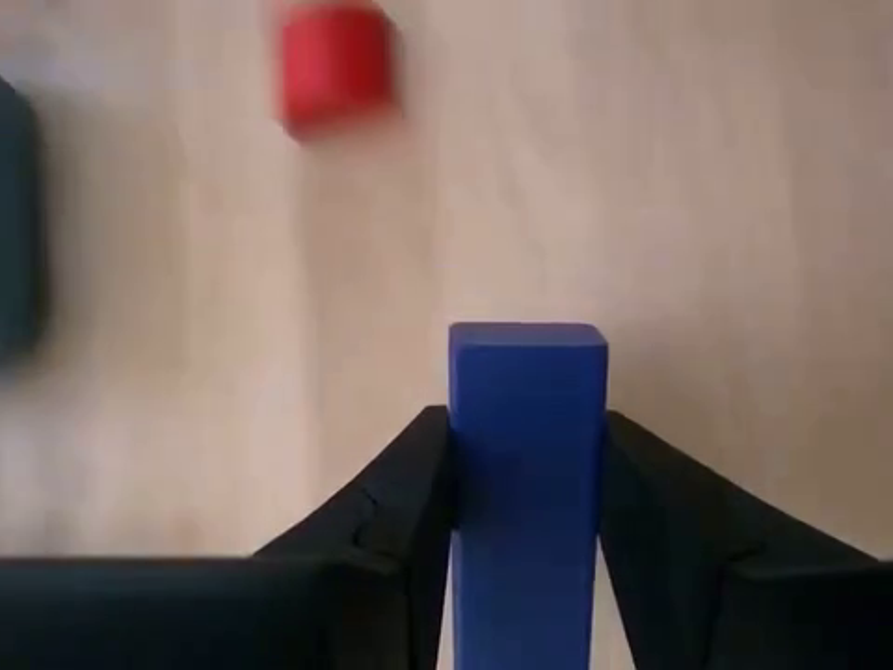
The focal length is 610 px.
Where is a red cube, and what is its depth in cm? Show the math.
Location: (333, 67)
Endpoints: (280, 72), (397, 66)
Size in the image = √((397 − 280)² + (72 − 66)²) = 117 px
Real size ≈ 3.4 cm
Depth = focal length × real size / size in the image = 610 × 3.4 / 117 = 17.7 cm
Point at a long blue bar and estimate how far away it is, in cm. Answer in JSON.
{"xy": [525, 486], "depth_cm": 9.3}
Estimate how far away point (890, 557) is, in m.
0.137
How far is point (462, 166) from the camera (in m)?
0.172
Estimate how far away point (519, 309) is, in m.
0.166
